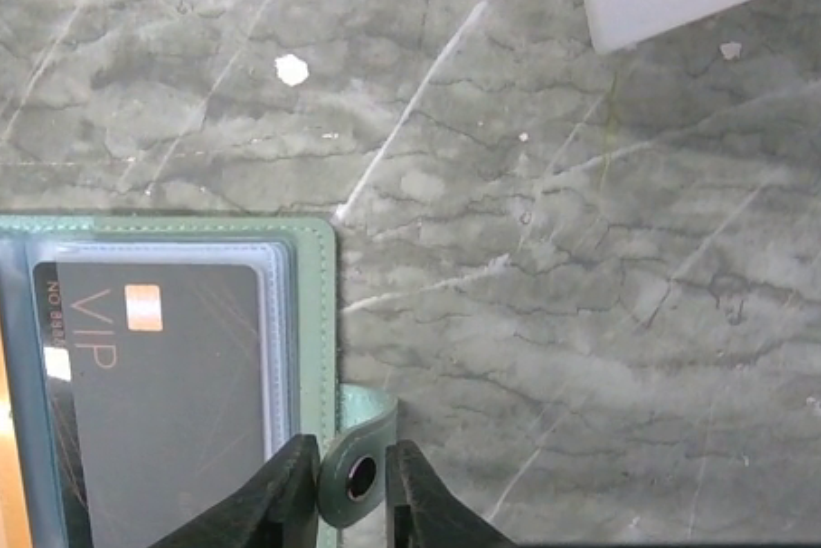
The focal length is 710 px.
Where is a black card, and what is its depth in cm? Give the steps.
Location: (150, 344)
Opposite edges: (52, 420), (262, 399)
Span in the image = √((262 - 52)² + (420 - 399)²) = 211 px
True span ≈ 5.7 cm
Depth = focal length · true span / span in the image = 710 · 5.7 / 211 = 19.2 cm
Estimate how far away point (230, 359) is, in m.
0.181
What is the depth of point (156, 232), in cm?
17.4
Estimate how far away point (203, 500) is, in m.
0.192
